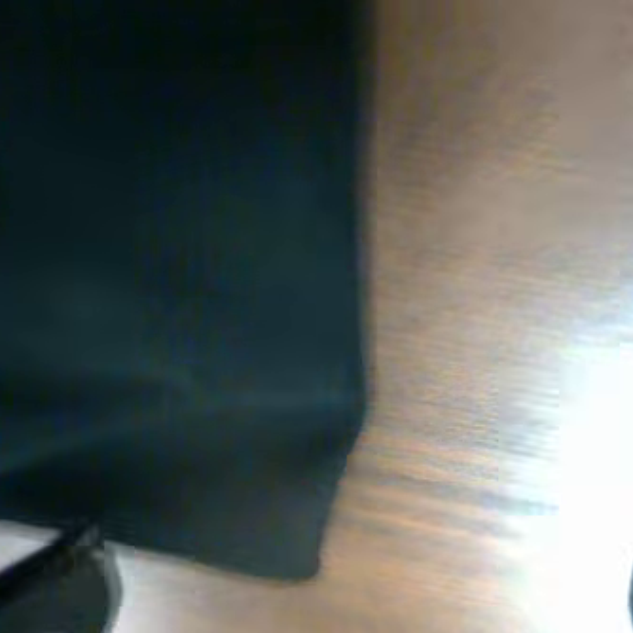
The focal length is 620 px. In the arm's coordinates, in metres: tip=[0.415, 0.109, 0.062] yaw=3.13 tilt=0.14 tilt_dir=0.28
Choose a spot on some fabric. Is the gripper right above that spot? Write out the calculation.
Fabric: pixel (67, 235)
Spot straight below the gripper: (408, 355)
Offset right in the picture ~ -0.080 m
Offset up in the picture ~ 0.030 m
Picture right, in the arm's axes = (cos(yaw), sin(yaw)) = (cos(3.13), sin(3.13)) = (-1.000, 0.012)
Picture up, in the arm's axes = (-sin(yaw), cos(yaw)) = (-0.012, -1.000)
Move = offset right * picture right + offset up * picture up = -0.080 * (-1.000, 0.012) + 0.030 * (-0.012, -1.000) = (0.080, -0.031) m
Goal = tip + move = (0.415, 0.109) + (0.080, -0.031) = (0.495, 0.078) m
Distance to move = sqrt(0.080**2 + (-0.031)**2) = 0.086 m
Lined up (within 0.02 m)? 0.086 >= 0.02, so no
